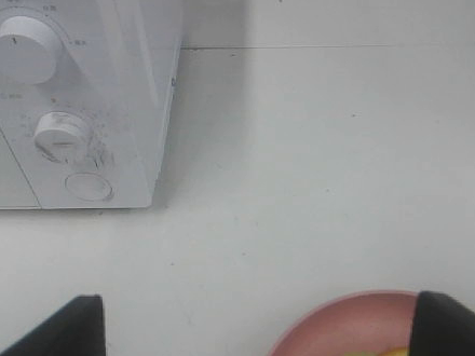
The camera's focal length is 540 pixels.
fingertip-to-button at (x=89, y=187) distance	0.344 m
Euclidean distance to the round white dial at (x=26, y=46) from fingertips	0.261 m
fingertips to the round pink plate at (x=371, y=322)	0.288 m
